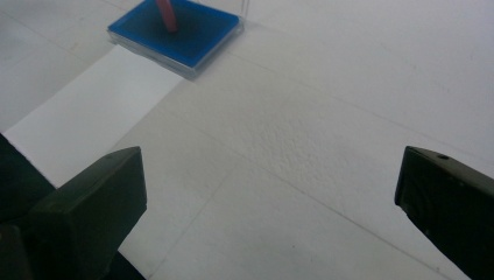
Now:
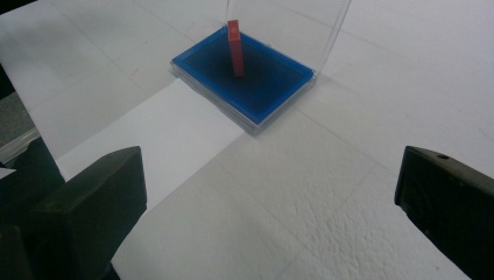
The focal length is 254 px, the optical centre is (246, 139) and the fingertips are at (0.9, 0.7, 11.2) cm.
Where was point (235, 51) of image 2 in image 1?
[167, 11]
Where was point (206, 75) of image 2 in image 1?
[141, 35]
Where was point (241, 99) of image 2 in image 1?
[176, 50]
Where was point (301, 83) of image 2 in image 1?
[229, 28]
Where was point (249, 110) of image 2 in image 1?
[184, 56]
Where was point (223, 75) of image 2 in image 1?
[157, 32]
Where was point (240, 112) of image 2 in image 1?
[176, 61]
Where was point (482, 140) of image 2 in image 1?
[385, 52]
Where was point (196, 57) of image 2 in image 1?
[131, 22]
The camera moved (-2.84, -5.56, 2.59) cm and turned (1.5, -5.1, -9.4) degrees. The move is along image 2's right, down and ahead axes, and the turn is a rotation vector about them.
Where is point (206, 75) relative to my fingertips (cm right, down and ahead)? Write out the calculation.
Same point in image 1: (141, 35)
Lens distortion: small
Corrected for the turn = (141, 35) rotated by (-1.5, 5.1, 9.4) degrees = (184, 32)
Parallax in y = 32 - 75 = -43 px
Pixels from centre = 32 - 139 = -107 px
Depth = (focal length · move down - pixels from centre · move ahead) / parallax = (254 · (-5.56) - (-107) · 2.59) / (-43) = (-1412.24 - (-277.13)) / (-43) = -1135.11 / (-43) = 26.4 cm
Right of the camera = (x - centre x) · depth / focal length = (206 - 246) · 26.4 / 254 = -4.2 cm
Down from the camera = (y - centre y) · depth / focal length = (75 - 139) · 26.4 / 254 = -6.7 cm
Offset = (right, down, depth) - fingertips = (-4.2, -6.7, 26.4) - (0.9, 0.7, 11.2) = (-5.1, -7.4, 15.2) cm
Between the fingers? no
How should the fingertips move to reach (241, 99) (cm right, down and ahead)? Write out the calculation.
Same point in image 1: (176, 50)
Lens distortion: small
Corrected for the turn = (176, 50) rotated by (-1.5, 5.1, 9.4) degrees = (215, 51)
Parallax in y = 51 - 99 = -48 px
Pixels from centre = 51 - 139 = -88 px
Depth = (focal length · move down - pixels from centre · move ahead) / parallax = (254 · (-5.56) - (-88) · 2.59) / (-48) = (-1412.24 - (-227.92)) / (-48) = -1184.32 / (-48) = 24.7 cm
Right of the camera = (x - centre x) · depth / focal length = (241 - 246) · 24.7 / 254 = -0.5 cm
Down from the camera = (y - centre y) · depth / focal length = (99 - 139) · 24.7 / 254 = -3.9 cm
Offset = (right, down, depth) - fingertips = (-0.5, -3.9, 24.7) - (0.9, 0.7, 11.2) = (-1.4, -4.6, 13.5) cm
Between the fingers? no
